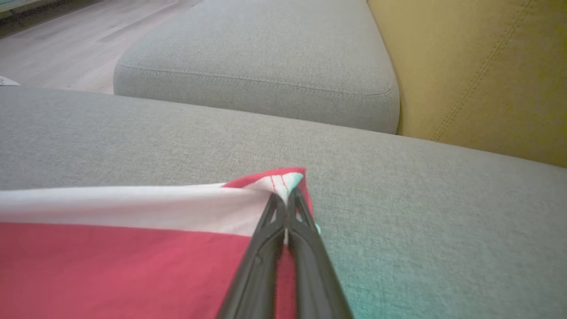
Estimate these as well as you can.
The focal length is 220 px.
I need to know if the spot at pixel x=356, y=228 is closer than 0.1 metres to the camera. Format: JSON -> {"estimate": false}
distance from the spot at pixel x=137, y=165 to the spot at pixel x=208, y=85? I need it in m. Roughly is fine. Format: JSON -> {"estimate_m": 0.26}
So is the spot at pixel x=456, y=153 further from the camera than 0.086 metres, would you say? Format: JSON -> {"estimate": true}
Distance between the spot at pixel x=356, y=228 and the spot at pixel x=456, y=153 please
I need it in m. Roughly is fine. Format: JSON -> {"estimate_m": 0.15}
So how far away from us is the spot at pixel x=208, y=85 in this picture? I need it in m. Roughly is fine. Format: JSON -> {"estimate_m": 0.38}
